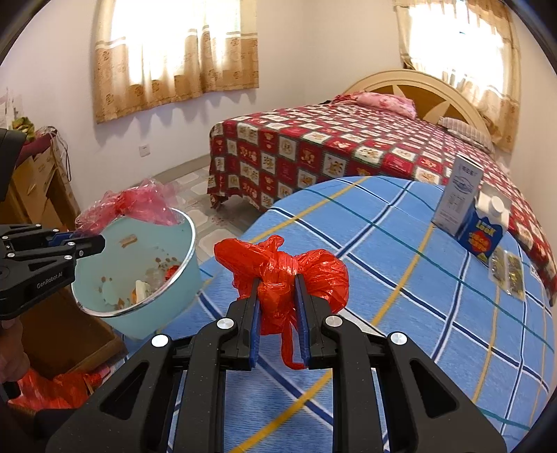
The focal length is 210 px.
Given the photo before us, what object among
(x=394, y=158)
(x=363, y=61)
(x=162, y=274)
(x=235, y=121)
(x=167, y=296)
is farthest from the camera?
(x=363, y=61)

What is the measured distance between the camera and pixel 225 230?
119.0cm

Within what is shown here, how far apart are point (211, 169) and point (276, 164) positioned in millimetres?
457

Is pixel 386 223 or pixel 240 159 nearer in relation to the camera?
pixel 386 223

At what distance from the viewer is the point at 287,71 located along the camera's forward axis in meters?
2.034

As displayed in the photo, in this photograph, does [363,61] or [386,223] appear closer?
[386,223]

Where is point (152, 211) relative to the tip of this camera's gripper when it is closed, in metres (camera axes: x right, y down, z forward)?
(-0.105, -0.051, 0.030)

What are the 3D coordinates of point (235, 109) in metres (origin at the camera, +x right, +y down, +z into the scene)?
(-0.388, -1.163, 1.858)

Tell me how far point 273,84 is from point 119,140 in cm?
169.7

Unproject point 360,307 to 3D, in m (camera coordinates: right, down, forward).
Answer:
(0.083, 0.077, 0.189)

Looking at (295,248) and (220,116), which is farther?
(220,116)

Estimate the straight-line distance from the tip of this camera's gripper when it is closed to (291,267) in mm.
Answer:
21

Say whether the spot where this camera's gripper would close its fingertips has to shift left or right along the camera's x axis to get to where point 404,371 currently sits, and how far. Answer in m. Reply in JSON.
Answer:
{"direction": "right", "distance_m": 0.037}

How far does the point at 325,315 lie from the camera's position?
3.15 inches

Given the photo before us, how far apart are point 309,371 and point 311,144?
0.663 metres

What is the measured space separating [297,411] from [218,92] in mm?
2099

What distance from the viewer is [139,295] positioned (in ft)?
1.039

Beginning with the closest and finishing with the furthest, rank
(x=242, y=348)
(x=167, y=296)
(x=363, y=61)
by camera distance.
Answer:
(x=242, y=348) < (x=167, y=296) < (x=363, y=61)

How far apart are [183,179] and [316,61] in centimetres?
220.4

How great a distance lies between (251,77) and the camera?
1.693 metres

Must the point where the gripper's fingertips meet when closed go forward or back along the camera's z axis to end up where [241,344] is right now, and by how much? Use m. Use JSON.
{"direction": "back", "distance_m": 0.063}

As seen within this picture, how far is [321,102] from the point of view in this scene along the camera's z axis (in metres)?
2.409

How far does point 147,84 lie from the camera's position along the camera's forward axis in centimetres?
104.5

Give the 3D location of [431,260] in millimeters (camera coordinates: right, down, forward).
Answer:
(210, 42, 231)

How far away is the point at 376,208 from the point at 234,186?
89.6 cm

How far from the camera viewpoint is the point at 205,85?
4.559 ft

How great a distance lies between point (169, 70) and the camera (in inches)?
43.60
